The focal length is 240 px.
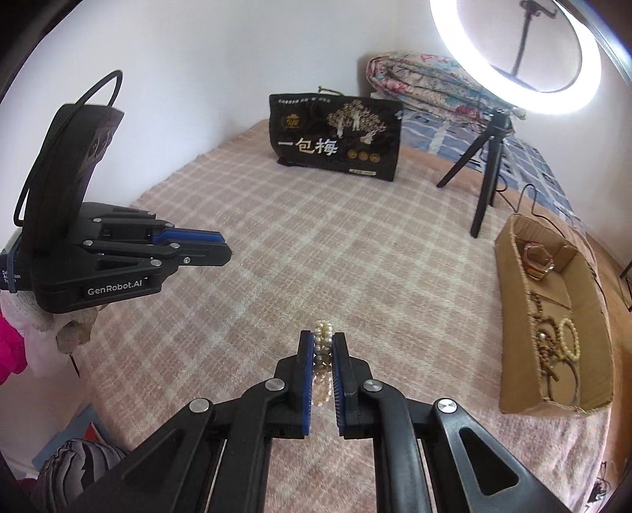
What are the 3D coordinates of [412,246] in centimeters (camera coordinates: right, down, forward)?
(12.0, -3.5, 29.3)

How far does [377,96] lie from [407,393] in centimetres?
120.6

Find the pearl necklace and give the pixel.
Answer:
(322, 343)

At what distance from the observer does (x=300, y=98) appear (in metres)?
0.33

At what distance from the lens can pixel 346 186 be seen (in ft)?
1.24

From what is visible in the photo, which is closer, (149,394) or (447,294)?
(149,394)

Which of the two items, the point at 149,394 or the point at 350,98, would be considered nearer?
the point at 149,394

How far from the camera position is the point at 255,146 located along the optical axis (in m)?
0.50

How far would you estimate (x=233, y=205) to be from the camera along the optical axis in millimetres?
354

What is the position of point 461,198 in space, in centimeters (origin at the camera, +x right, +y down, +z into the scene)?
(26.0, -13.7, 37.0)

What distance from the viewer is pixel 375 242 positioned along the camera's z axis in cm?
29.6

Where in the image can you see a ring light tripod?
[484, 189]

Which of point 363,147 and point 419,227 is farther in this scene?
point 363,147

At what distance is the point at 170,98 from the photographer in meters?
0.34

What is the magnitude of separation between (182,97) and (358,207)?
458 millimetres

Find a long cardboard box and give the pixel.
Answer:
(513, 315)

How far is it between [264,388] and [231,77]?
0.67m

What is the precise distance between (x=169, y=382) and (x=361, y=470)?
0.19 m

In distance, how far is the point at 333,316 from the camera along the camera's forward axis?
0.768 ft

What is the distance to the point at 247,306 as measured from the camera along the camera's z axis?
244 mm
